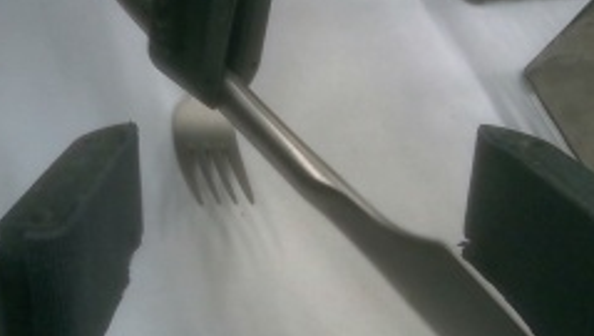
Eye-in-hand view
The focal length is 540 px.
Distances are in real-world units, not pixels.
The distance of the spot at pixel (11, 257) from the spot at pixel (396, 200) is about 16.5 centimetres.
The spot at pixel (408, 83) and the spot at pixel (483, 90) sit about 3.8 centimetres from each other.
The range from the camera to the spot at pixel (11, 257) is 6.4 centimetres.
